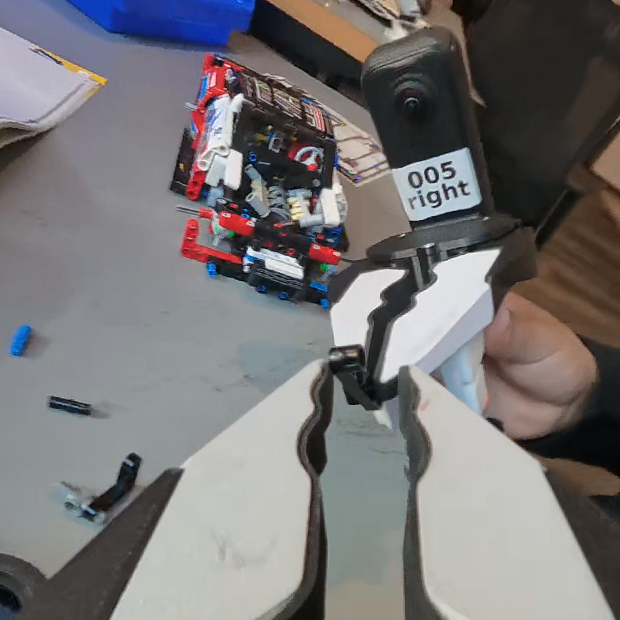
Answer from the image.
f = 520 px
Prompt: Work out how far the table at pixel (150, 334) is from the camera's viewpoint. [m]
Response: approximately 0.293 meters

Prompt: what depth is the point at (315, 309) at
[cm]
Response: approximately 37.9 centimeters

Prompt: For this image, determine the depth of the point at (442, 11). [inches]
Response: approximately 61.3 inches

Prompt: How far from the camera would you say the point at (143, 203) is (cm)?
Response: approximately 39.0 centimeters

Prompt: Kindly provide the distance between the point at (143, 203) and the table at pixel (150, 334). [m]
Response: approximately 0.130 meters

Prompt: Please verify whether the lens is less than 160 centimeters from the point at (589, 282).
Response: nope

